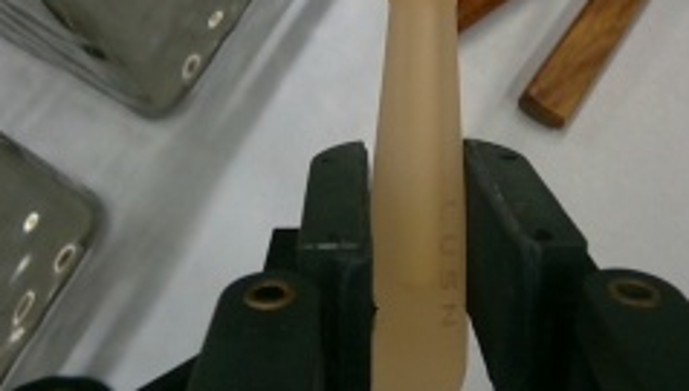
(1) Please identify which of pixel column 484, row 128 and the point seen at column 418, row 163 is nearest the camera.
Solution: The point seen at column 418, row 163
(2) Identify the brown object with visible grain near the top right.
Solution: It looks like a piece of wood, possibly a wooden handle.
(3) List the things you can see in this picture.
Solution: Gripper jaws, tan handle, wooden pieces, grey objects, white surface
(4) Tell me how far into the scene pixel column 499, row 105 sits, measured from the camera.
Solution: 19.7 centimeters
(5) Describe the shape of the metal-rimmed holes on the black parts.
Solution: They are round, appearing as ovals from this angle.
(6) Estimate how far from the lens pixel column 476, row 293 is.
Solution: 8.6 centimeters
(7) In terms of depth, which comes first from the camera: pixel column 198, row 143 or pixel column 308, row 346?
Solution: Pixel column 308, row 346
